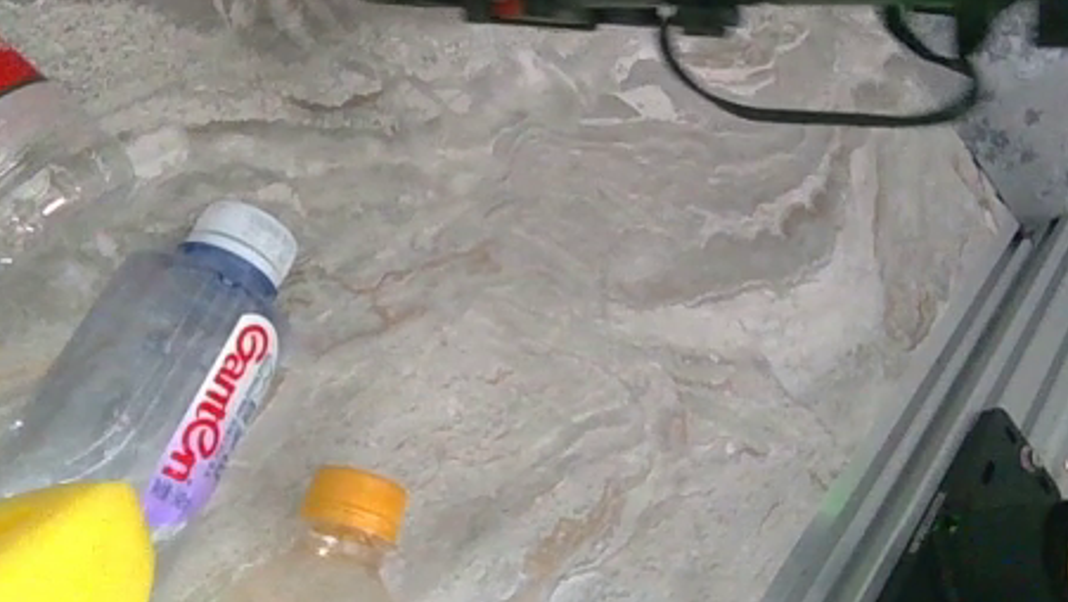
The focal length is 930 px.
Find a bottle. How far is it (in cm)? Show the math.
Position in the image: (162, 380)
Edges: (75, 334), (232, 447)
Apparent span = sqrt((232 - 75)**2 + (447 - 334)**2) = 193 px
Actual span ~ 5.3 cm
Depth = focal length * actual span / apparent span = 930 * 5.3 / 193 = 25.5 cm
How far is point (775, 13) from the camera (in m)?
0.557
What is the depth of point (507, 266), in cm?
38.6
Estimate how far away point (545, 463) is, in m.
0.363
